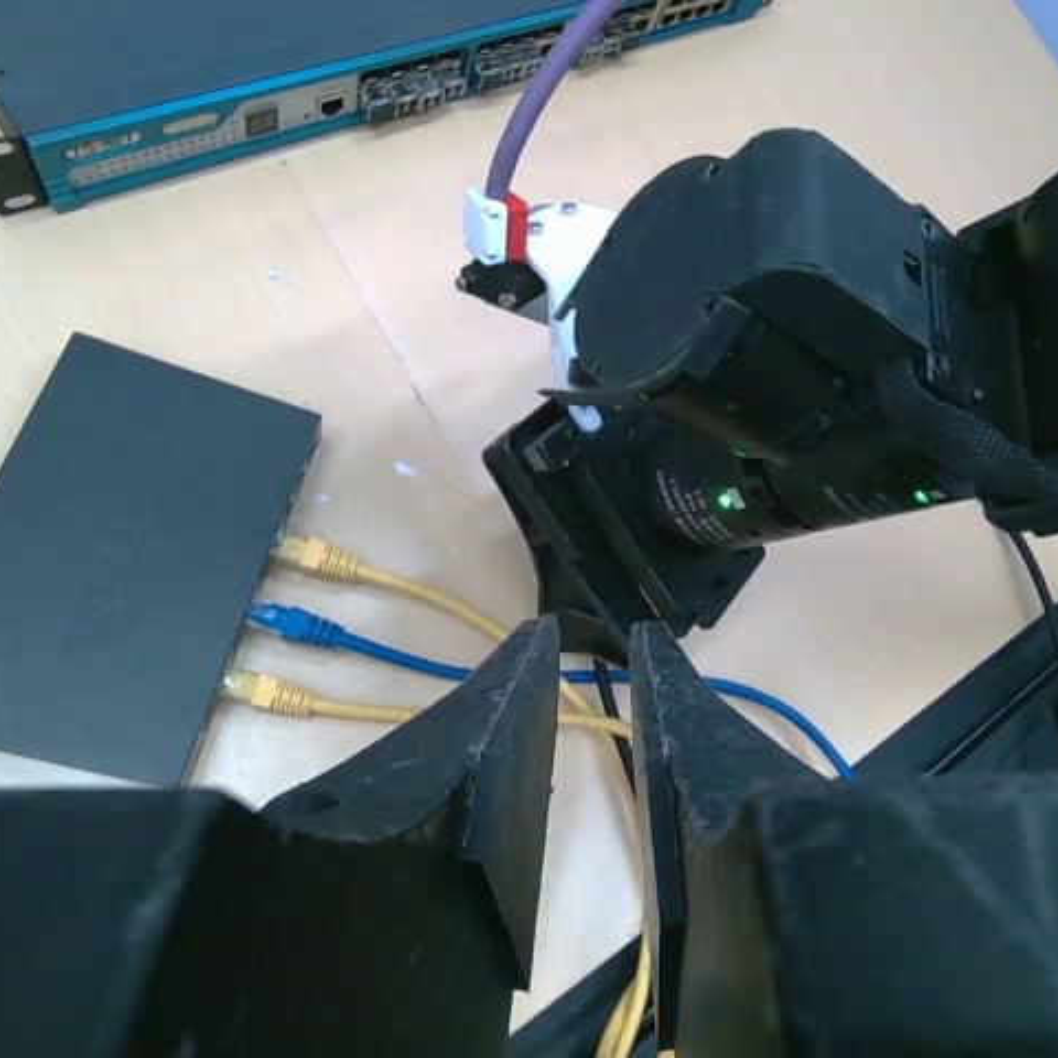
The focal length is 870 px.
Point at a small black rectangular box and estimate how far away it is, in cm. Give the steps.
Location: (84, 611)
Edge pixels: (30, 755), (179, 368)
Size in pixels = √((179 − 30)² + (755 − 368)²) = 415 px
Actual size ≈ 15.5 cm
Depth = focal length × actual size / size in pixels = 870 × 15.5 / 415 = 32.5 cm
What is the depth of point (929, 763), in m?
0.442
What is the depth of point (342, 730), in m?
0.351
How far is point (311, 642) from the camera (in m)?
0.345
